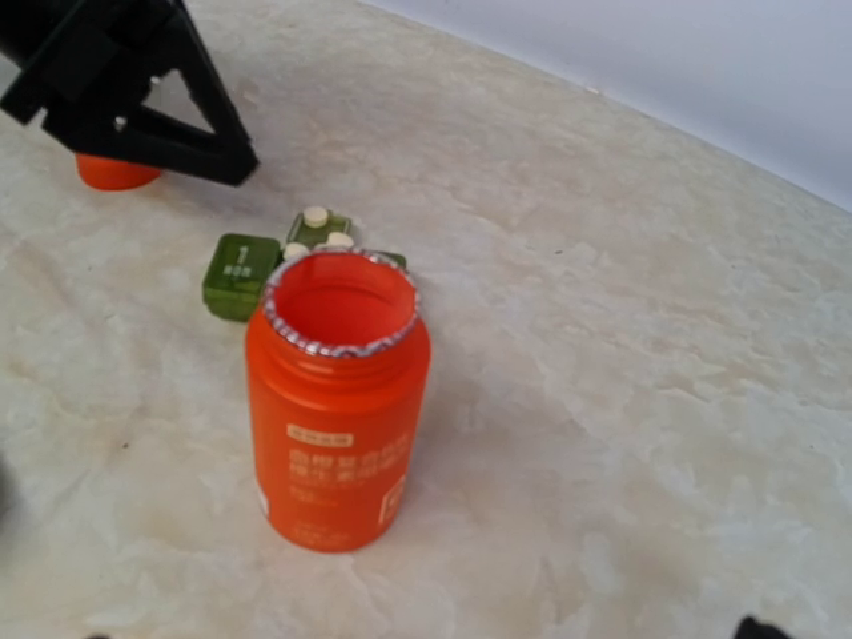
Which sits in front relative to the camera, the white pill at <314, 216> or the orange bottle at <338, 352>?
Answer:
The orange bottle.
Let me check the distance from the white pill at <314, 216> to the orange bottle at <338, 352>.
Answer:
19.0 centimetres.
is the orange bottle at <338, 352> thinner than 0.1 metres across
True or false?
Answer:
True.
